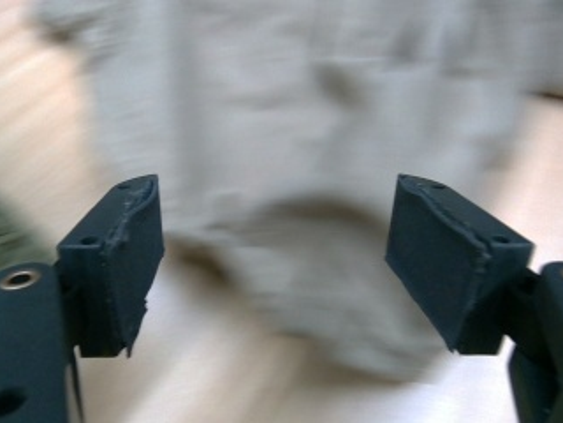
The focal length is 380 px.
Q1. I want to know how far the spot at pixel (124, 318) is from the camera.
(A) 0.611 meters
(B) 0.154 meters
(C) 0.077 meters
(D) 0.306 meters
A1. C

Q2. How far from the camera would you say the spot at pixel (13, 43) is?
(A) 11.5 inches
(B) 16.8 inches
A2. A

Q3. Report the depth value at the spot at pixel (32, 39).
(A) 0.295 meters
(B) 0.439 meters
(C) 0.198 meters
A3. A

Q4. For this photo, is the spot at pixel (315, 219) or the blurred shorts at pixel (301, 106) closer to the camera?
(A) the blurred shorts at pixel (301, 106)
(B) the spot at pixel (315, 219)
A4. B

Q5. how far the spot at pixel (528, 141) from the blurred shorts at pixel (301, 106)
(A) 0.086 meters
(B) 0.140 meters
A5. B

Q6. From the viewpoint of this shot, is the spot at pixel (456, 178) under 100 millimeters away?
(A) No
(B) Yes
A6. A

